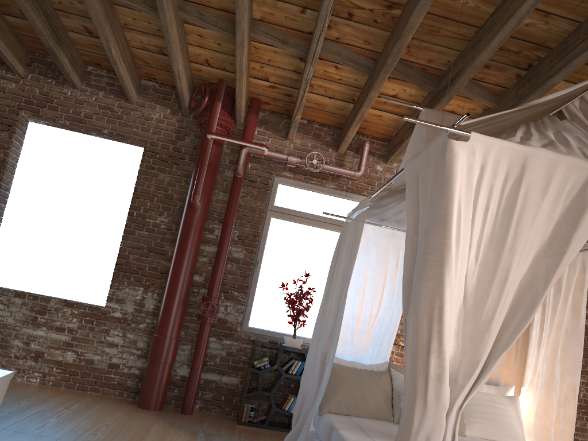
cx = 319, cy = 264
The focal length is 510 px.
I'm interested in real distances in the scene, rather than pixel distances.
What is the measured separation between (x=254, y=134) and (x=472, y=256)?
12.3 feet

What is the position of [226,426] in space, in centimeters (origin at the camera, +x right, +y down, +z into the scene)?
(-89, 157, 490)

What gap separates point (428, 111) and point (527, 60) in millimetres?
1344

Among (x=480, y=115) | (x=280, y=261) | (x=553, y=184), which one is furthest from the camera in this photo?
(x=280, y=261)

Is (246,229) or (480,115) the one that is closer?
(480,115)

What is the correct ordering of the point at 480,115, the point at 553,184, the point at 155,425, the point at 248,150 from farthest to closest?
1. the point at 248,150
2. the point at 480,115
3. the point at 155,425
4. the point at 553,184

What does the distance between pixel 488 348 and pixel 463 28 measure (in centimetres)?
268

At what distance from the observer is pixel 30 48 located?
5.30 metres

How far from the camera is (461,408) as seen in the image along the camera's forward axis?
6.96 feet

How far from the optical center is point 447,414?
7.13 feet

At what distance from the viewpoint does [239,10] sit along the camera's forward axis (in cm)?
360

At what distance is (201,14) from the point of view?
13.5 ft

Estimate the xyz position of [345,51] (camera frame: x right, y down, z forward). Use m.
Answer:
(0.21, -1.80, 4.27)

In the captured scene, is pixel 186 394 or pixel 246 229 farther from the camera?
pixel 246 229

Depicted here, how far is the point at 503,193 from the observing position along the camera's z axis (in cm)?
225

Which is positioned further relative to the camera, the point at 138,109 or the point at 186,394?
the point at 138,109

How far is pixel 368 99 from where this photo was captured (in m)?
4.50

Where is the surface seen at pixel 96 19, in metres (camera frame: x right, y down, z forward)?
(-1.79, -1.96, 4.05)

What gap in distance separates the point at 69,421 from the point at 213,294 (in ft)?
5.73

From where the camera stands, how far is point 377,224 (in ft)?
14.5

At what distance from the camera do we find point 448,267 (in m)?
2.12

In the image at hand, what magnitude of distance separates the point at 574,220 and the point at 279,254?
3.77 m

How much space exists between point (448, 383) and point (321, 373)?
1.94m
